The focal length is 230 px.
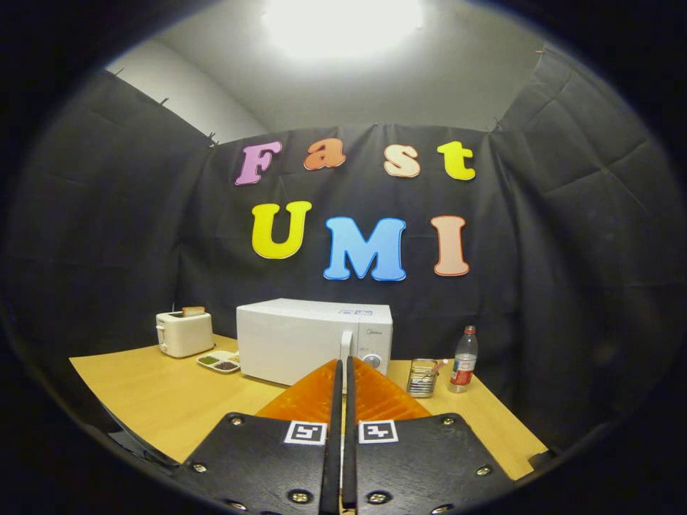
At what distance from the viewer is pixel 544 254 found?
65.7 centimetres

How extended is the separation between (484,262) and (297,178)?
39.42 inches

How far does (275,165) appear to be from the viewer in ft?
3.832

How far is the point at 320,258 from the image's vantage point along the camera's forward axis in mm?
1011

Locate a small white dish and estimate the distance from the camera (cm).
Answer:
[220,363], 60.3 cm

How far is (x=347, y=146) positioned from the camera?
1.131 m

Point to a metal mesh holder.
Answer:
(421, 378)

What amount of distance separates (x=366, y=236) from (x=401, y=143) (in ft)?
2.130

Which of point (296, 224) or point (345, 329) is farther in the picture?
point (296, 224)

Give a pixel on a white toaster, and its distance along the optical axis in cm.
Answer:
(184, 333), 62.3 cm

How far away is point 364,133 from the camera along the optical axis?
3.752ft

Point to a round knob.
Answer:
[372, 360]

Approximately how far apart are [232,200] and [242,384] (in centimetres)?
104.5

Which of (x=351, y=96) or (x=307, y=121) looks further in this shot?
(x=307, y=121)

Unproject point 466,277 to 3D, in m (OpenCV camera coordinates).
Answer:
(0.520, 0.091, 0.896)

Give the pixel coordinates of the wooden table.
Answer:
(169, 400)

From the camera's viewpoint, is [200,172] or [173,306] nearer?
[173,306]

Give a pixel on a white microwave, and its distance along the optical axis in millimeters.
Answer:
(312, 340), 509 millimeters

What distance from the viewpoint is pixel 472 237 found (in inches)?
36.56

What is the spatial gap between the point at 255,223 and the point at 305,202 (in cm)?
27.7

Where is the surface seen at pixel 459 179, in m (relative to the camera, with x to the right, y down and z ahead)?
(0.568, -0.448, 1.005)

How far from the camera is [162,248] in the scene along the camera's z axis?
98.3 cm

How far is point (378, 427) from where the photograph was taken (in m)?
0.060
